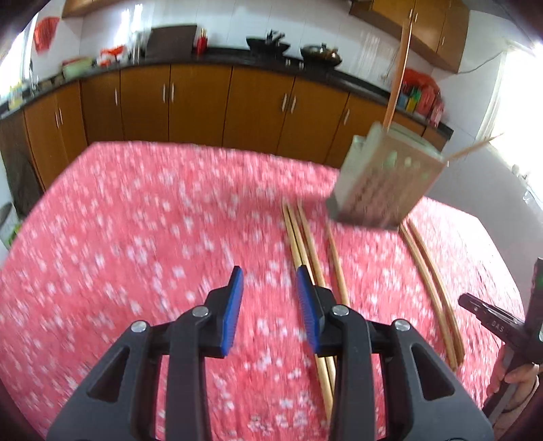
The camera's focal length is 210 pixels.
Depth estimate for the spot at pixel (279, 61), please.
about 111.9 centimetres

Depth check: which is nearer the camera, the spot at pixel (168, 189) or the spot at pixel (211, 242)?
the spot at pixel (211, 242)

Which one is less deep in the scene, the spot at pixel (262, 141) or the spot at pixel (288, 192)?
the spot at pixel (288, 192)

